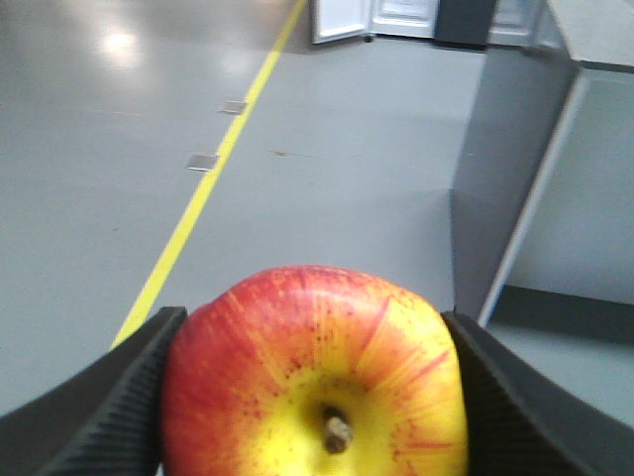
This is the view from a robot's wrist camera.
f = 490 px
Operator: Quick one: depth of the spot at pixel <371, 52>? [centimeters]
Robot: 281 centimetres
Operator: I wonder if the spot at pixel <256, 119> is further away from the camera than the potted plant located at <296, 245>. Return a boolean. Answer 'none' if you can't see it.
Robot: none
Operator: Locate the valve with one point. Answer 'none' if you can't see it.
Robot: none
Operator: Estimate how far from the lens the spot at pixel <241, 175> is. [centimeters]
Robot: 201 centimetres
